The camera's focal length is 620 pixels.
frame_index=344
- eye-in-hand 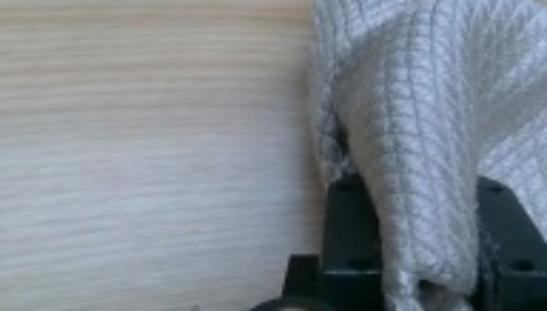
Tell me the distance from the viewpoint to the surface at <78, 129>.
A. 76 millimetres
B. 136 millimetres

B

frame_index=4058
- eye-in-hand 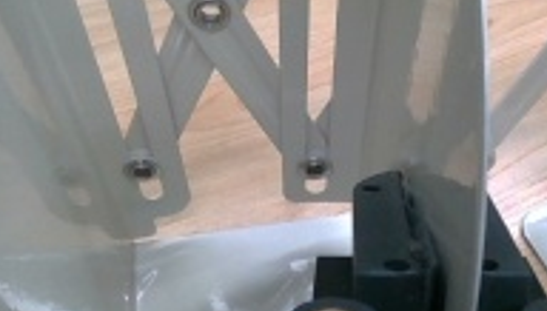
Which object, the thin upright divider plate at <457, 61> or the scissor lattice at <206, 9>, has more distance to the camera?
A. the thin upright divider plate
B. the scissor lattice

B

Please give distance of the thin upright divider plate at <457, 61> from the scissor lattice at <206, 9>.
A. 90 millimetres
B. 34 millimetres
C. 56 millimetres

A

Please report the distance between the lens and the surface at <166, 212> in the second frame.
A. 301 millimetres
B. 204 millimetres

B

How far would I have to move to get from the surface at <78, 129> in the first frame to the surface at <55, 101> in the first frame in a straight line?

8 millimetres.

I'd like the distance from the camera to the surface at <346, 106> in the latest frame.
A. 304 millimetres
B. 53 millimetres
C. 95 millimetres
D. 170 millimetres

D

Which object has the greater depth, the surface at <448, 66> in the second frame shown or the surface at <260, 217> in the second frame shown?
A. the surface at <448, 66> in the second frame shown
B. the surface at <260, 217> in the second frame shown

B

